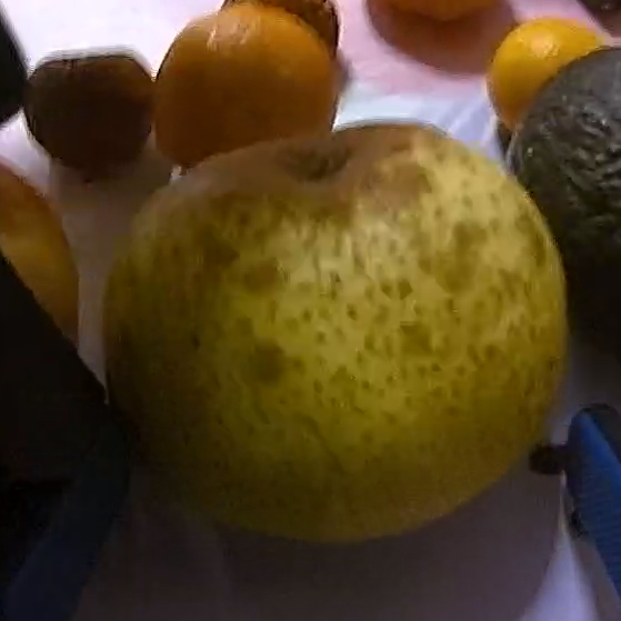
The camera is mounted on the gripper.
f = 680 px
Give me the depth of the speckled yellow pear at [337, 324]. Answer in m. 0.081
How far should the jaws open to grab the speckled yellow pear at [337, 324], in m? 0.068
